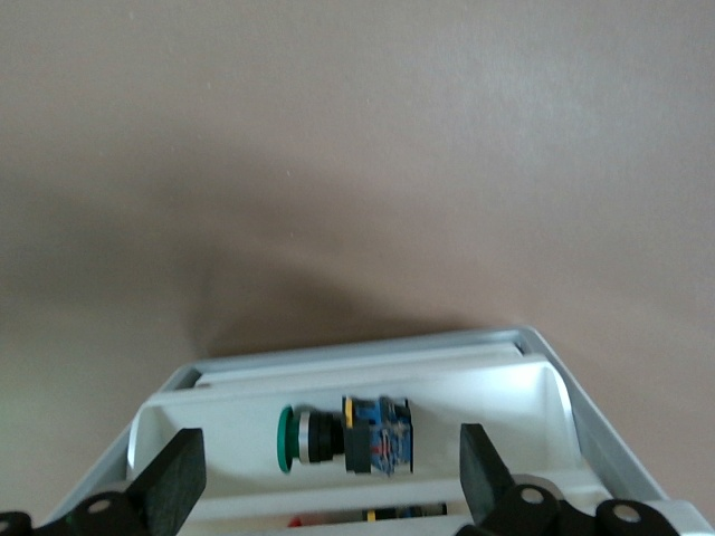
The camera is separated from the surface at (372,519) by 0.191 metres.
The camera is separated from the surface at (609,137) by 0.287 metres.
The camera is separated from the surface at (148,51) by 0.289 metres.
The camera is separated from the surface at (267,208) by 0.319 metres.
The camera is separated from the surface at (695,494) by 0.372 metres.
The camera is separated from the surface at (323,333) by 0.349 metres.
